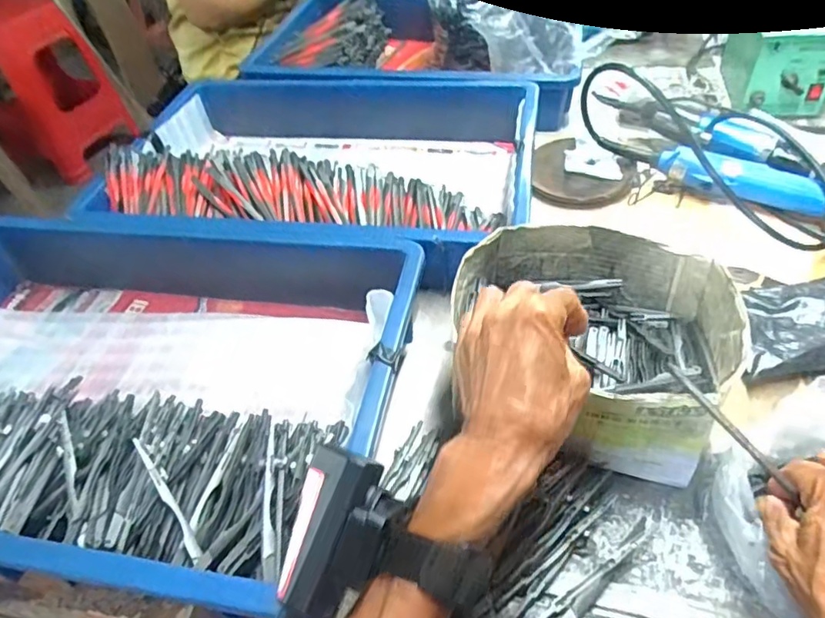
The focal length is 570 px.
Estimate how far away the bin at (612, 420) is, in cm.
40.5
